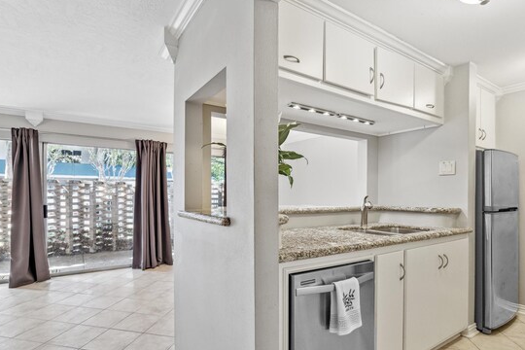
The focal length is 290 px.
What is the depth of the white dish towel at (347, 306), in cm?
135.8
